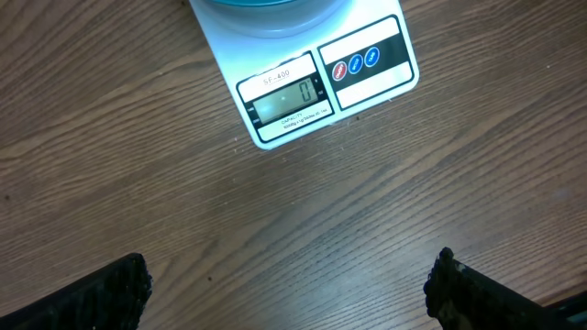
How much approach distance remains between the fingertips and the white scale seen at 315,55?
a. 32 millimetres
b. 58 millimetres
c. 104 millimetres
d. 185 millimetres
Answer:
d.
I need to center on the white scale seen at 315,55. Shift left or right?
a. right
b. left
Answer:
a.
